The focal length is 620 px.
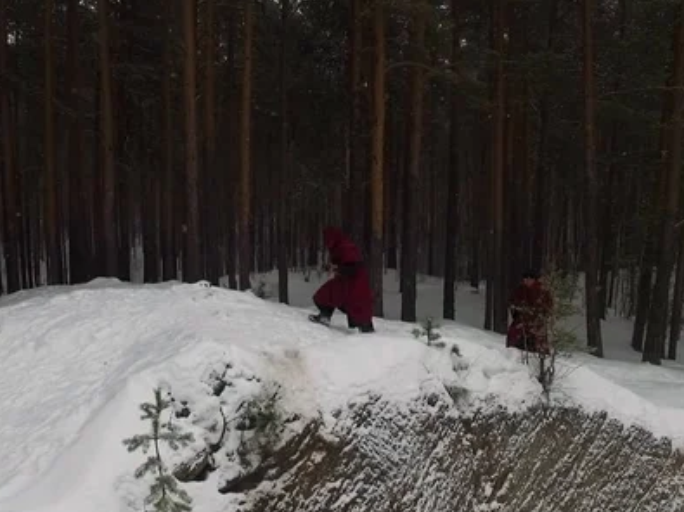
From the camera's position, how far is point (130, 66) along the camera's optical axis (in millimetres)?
16024

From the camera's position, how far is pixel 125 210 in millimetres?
21129

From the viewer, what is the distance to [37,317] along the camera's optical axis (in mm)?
7950

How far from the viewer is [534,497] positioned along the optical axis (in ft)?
24.7

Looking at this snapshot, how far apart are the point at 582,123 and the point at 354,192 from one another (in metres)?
4.87

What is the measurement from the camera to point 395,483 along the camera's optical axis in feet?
20.8

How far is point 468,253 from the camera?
3123 centimetres

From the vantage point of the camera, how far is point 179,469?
471cm

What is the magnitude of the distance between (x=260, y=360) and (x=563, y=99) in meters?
14.0

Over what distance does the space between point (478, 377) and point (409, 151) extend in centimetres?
733

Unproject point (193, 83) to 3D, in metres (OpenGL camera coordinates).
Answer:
(-3.05, 3.53, -12.45)

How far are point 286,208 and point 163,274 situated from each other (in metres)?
7.90

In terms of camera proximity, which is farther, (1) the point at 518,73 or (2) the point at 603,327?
(2) the point at 603,327

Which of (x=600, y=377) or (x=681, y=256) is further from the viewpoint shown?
(x=681, y=256)

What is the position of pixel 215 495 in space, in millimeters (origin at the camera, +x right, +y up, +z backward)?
(-1010, -1910, -4908)

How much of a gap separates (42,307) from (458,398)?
583 centimetres

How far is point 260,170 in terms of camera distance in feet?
96.9

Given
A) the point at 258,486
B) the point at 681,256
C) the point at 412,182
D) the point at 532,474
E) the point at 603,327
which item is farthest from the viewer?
the point at 603,327

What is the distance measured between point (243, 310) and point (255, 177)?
18.8m

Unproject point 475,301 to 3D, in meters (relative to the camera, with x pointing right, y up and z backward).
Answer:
(4.77, -1.65, -23.20)

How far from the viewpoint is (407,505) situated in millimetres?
6398

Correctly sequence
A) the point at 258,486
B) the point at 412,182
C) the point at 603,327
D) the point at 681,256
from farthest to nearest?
the point at 603,327 > the point at 681,256 > the point at 412,182 > the point at 258,486

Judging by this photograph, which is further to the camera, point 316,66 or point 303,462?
point 316,66
